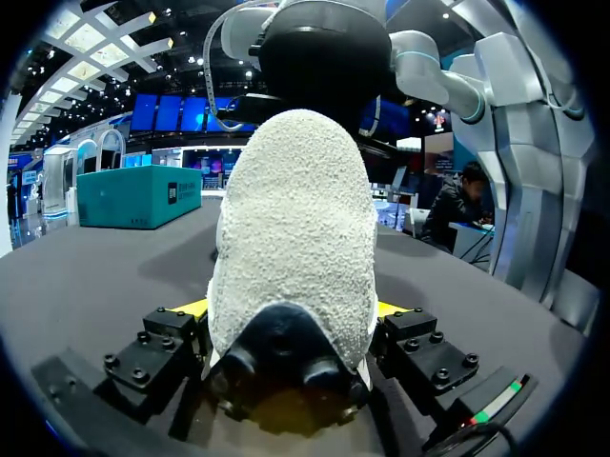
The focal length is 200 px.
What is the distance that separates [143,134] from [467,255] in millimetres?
6748

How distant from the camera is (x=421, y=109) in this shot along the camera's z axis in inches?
144.95

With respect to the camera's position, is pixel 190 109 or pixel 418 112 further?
pixel 190 109

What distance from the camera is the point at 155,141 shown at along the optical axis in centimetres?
416.3

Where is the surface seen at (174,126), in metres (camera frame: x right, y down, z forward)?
(-3.355, -2.770, 4.216)

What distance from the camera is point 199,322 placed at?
72mm

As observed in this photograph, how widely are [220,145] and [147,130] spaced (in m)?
2.35

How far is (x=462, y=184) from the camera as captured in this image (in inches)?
40.95

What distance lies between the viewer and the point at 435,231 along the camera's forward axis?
128.8 centimetres

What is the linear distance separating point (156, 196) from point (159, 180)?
0.04m

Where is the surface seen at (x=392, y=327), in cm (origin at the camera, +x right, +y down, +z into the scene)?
(3.6, 3.8, 6.4)

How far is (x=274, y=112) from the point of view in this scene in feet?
0.40

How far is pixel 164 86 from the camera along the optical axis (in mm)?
3695

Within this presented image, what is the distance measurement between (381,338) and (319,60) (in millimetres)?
127

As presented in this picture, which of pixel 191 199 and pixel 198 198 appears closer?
pixel 191 199

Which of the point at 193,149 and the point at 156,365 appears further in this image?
the point at 193,149

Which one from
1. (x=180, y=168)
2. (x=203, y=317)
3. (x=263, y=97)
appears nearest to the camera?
(x=203, y=317)

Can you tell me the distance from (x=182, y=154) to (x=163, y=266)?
563.6 cm

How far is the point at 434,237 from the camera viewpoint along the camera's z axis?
1306 mm

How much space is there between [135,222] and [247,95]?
1.323 ft

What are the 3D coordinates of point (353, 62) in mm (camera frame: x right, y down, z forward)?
(25, -76, 67)

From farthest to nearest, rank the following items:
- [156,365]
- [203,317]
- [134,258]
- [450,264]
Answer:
[450,264]
[134,258]
[203,317]
[156,365]

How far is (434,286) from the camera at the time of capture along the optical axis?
206 mm
